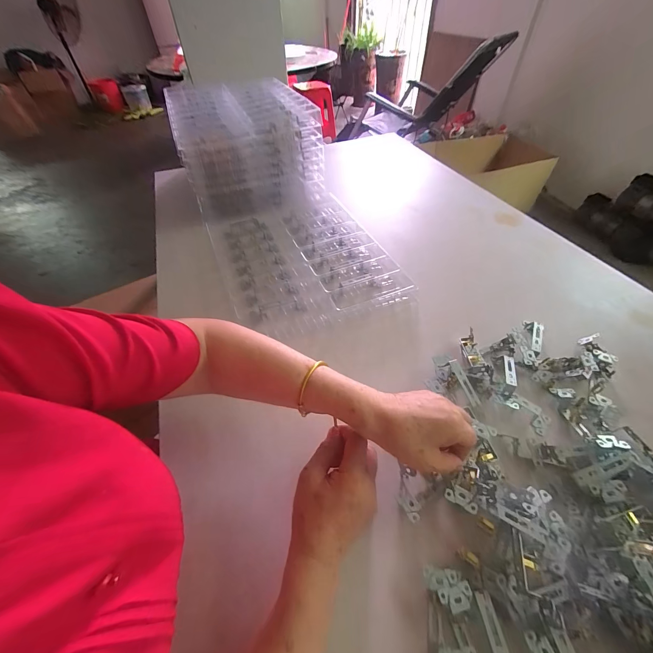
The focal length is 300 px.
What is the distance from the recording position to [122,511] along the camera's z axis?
219 millimetres

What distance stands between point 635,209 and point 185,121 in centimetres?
251.0

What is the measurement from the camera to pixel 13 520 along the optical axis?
0.572 ft

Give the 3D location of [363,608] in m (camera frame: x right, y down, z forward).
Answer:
(0.037, 0.282, 0.303)

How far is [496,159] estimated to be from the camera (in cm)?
222.8

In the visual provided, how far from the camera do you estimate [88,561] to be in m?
0.188

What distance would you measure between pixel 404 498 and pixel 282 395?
0.182 metres

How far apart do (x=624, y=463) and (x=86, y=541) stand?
1.639ft

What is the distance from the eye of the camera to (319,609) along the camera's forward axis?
266 millimetres

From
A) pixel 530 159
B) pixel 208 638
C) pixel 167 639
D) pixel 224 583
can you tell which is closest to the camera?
pixel 167 639

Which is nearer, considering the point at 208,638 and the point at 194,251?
the point at 208,638

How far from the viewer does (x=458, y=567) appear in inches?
12.31

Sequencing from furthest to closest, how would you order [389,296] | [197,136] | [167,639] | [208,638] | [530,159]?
[530,159] → [197,136] → [389,296] → [208,638] → [167,639]

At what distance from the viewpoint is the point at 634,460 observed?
329 millimetres

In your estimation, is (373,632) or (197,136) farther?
(197,136)

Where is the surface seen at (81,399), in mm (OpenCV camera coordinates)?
(-195, 58, 241)

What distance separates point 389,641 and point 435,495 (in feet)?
0.462

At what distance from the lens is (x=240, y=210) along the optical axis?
2.632 feet

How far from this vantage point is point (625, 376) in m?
0.470

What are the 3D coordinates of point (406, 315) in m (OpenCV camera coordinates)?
(0.150, -0.020, 0.569)

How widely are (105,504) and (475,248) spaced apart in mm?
827

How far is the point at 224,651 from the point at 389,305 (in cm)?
50.6

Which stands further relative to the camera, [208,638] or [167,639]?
[208,638]
